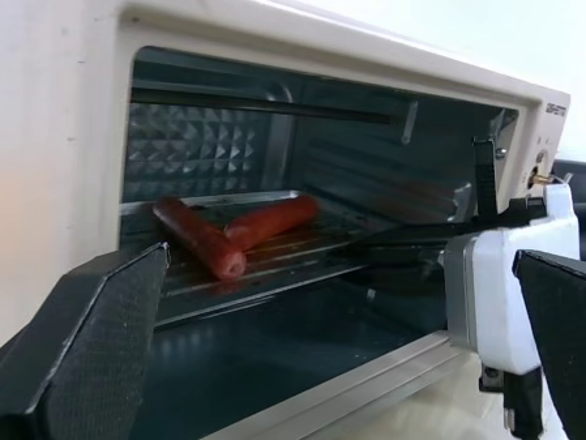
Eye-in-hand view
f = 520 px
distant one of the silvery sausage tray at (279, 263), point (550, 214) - the silvery sausage tray at (279, 263)
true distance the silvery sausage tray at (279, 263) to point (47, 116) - 25.8 centimeters
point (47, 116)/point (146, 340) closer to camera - point (146, 340)
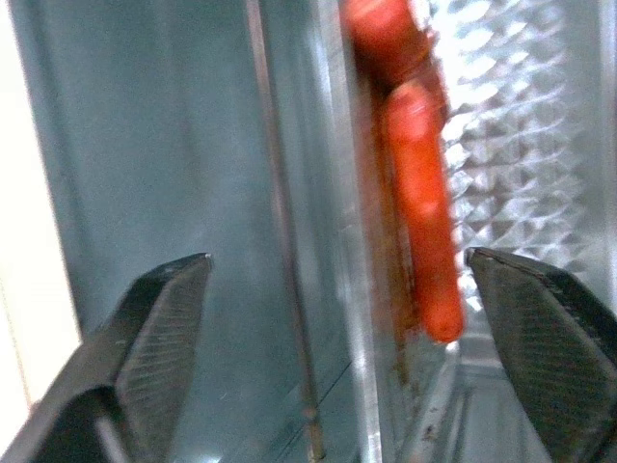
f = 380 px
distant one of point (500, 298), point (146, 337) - point (500, 298)
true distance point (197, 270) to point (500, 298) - 7.0 centimeters
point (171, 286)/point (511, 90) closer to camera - point (171, 286)
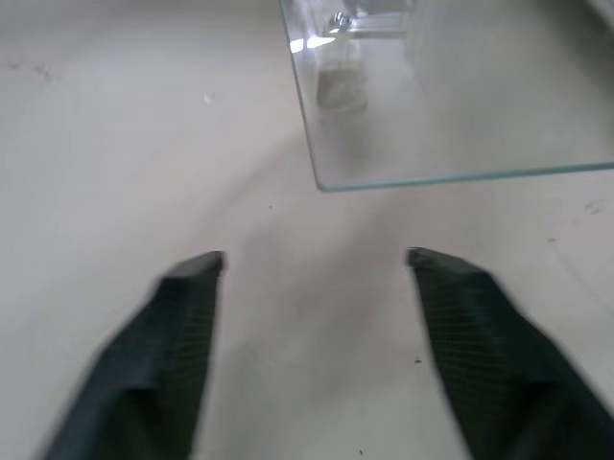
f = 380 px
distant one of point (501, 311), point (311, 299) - point (311, 299)
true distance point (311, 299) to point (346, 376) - 2.6 centimeters
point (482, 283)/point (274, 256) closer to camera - point (482, 283)
